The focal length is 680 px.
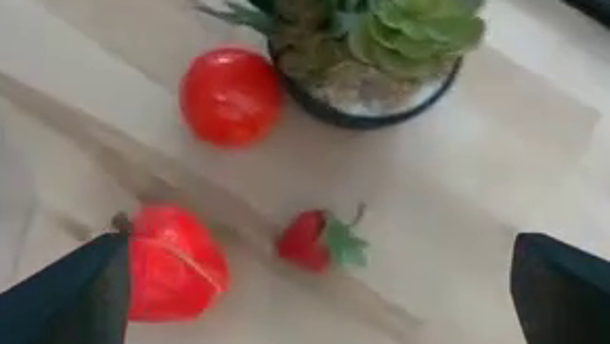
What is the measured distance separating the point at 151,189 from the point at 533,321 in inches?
11.72

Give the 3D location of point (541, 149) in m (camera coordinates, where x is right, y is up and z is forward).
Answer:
(0.138, 0.013, 0.404)

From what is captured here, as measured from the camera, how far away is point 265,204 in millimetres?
380

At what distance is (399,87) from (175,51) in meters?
0.138

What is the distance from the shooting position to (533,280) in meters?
0.103

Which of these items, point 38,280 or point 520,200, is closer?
point 38,280

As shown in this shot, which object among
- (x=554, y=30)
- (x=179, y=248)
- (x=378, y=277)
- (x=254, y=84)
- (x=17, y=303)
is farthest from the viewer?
(x=554, y=30)

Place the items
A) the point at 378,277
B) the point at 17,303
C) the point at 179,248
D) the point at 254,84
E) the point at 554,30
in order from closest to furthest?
the point at 17,303 → the point at 179,248 → the point at 254,84 → the point at 378,277 → the point at 554,30

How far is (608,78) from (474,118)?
8.9cm

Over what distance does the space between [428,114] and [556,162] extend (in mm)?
79

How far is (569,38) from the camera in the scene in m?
0.422

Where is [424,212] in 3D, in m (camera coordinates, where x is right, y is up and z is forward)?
(0.067, -0.023, 0.389)

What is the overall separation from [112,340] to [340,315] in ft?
0.939

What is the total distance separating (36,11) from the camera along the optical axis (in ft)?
1.283

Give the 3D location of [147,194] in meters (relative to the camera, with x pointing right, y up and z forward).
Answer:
(-0.087, -0.012, 0.375)

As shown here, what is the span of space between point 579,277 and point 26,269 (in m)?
0.328

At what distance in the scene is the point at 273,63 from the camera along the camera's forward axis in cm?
36.4

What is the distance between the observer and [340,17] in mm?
316

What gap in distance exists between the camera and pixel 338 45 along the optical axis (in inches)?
12.85

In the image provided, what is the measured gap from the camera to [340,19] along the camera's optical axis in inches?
12.46

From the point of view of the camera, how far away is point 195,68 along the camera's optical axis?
1.163ft

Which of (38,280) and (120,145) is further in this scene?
(120,145)

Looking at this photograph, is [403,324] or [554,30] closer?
[403,324]
